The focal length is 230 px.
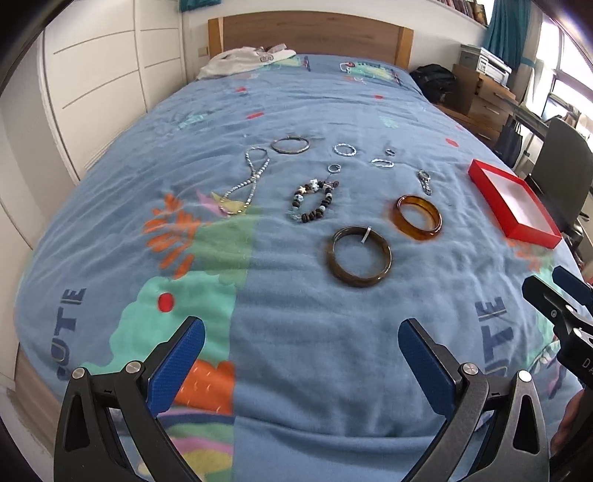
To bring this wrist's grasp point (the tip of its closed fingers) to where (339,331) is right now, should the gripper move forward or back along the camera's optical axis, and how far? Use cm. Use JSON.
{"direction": "forward", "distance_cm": 6.3}

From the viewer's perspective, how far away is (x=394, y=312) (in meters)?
0.20

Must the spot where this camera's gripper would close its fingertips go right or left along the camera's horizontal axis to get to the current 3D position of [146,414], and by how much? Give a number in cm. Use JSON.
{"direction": "left", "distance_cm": 4.3}

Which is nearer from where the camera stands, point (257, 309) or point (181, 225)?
point (257, 309)

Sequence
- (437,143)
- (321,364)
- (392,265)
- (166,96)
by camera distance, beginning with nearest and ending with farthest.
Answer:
1. (321,364)
2. (392,265)
3. (437,143)
4. (166,96)

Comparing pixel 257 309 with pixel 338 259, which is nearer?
pixel 257 309

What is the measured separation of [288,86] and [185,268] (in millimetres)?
808

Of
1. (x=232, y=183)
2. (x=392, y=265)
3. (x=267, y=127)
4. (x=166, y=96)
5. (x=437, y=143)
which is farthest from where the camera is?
(x=166, y=96)

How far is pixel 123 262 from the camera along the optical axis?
22.8 cm

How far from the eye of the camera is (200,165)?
1.103ft

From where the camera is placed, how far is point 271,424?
14.5 centimetres

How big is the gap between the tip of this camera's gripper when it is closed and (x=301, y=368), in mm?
75

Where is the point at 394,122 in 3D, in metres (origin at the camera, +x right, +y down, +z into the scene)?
(0.257, -0.356, 0.518)

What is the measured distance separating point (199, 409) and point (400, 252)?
261mm

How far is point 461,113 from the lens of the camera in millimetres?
1208

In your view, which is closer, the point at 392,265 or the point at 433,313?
the point at 433,313

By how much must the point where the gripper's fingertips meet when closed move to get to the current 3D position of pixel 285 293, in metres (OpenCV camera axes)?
(-0.015, 0.005, 0.085)

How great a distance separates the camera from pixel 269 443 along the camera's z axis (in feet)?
0.44

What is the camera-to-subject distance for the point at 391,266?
238mm

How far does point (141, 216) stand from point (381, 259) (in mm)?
331

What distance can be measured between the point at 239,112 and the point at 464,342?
653mm

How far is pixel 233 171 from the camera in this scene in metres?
0.33

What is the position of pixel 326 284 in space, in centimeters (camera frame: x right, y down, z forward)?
(2.5, 3.2, 22.3)

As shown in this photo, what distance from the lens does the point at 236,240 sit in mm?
250

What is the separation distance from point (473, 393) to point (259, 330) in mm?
174

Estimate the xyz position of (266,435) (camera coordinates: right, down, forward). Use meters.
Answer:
(-0.028, 0.147, 0.138)

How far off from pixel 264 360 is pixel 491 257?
0.32 meters
